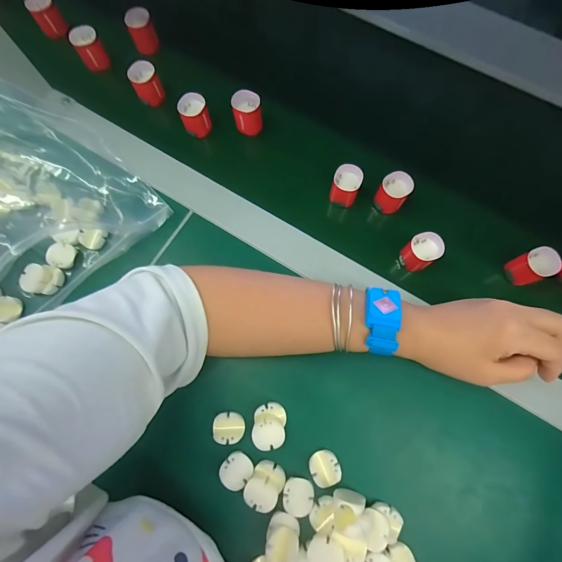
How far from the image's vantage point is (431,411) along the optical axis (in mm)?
294

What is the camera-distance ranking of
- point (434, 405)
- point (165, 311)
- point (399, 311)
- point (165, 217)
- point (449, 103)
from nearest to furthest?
1. point (165, 311)
2. point (399, 311)
3. point (434, 405)
4. point (165, 217)
5. point (449, 103)

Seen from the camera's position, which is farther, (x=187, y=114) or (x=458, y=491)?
(x=187, y=114)

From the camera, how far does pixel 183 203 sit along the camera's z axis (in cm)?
34.5

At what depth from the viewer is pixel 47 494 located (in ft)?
0.450

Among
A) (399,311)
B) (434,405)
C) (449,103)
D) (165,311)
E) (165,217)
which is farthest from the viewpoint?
(449,103)

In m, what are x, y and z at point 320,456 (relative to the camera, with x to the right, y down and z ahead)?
(0.034, 0.151, 0.281)

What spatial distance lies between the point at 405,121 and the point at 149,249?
27.47 inches

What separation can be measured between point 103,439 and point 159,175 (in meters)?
0.272

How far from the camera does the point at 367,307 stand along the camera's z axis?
26.5cm

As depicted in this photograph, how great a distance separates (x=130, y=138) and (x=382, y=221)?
1.005ft

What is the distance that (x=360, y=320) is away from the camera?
10.53 inches

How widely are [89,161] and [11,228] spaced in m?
0.103

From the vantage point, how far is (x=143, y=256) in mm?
329

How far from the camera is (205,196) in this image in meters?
0.351

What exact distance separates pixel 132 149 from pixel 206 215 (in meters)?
0.118

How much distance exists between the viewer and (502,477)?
0.282 m

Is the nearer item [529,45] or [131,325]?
[131,325]

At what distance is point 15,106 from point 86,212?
143 mm

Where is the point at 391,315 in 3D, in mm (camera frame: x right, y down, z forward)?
(87, 27, 256)

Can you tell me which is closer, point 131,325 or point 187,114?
point 131,325

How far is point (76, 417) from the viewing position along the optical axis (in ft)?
0.512

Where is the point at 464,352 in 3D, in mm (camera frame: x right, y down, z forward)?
(138, 54, 245)
